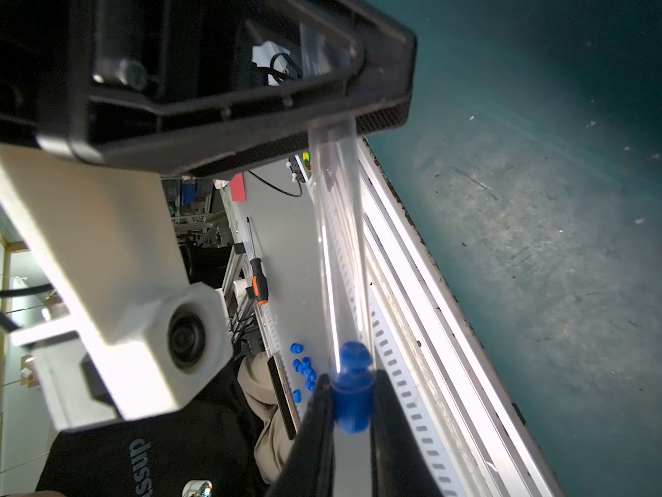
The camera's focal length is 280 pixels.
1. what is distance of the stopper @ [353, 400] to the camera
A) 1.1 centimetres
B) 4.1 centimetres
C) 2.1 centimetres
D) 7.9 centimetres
D)
